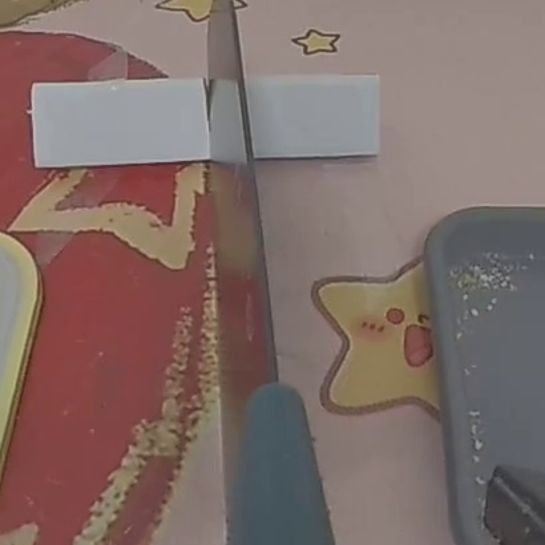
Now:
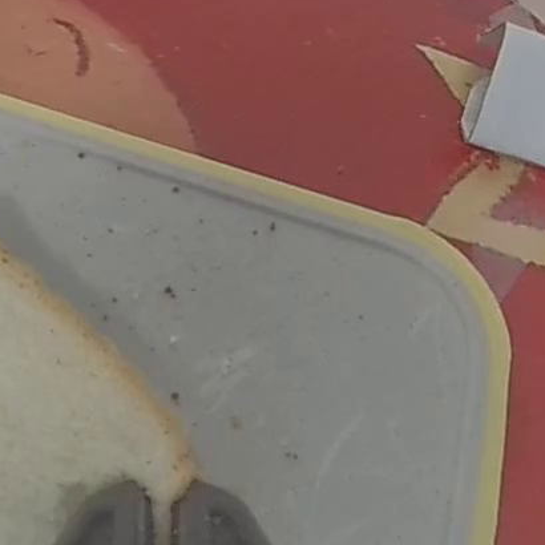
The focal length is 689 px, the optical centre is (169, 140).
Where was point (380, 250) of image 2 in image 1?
out of view
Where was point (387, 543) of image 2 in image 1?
out of view
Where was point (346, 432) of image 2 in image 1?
out of view
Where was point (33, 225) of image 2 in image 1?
out of view
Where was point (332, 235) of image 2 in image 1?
out of view
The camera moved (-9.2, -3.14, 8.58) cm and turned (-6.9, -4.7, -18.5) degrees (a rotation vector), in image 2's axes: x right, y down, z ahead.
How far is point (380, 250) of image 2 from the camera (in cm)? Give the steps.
In image 1: out of view, so can't triangulate
Estimated depth: about 13.3 cm
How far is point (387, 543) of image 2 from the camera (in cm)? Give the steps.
In image 1: out of view, so can't triangulate
Estimated depth: about 9.4 cm
